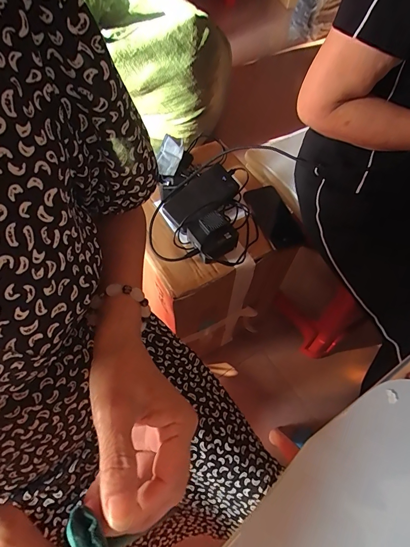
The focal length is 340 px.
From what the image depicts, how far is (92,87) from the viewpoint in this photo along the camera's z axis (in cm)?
22.9

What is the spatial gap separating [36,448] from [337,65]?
59.3 cm

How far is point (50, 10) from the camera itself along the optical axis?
0.191 m

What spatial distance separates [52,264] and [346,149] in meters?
0.507

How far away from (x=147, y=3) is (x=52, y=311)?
3.810ft

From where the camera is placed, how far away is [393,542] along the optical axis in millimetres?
243

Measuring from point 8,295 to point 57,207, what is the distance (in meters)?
0.065

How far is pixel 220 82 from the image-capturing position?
3.473 ft

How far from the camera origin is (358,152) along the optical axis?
0.555 m

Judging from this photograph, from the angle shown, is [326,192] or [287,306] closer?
[326,192]

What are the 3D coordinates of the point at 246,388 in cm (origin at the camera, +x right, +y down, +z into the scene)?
(11.6, 32.2, 95.2)

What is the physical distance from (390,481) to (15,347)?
11.52 inches

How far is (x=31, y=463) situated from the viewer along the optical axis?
34.8 cm

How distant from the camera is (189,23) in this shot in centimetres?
91.7

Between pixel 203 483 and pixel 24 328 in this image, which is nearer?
pixel 24 328

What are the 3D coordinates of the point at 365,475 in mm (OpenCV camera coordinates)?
(124, 156, 262)

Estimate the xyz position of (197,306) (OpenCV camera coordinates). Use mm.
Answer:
(-15, 67, 700)

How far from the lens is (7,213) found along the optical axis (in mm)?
205

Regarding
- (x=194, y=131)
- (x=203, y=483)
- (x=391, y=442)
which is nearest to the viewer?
(x=391, y=442)

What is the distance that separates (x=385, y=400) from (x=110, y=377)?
0.227m

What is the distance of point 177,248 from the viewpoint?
64.3cm

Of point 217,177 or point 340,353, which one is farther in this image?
point 340,353

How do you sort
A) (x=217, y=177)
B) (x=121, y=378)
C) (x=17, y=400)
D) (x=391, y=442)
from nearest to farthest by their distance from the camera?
1. (x=121, y=378)
2. (x=391, y=442)
3. (x=17, y=400)
4. (x=217, y=177)
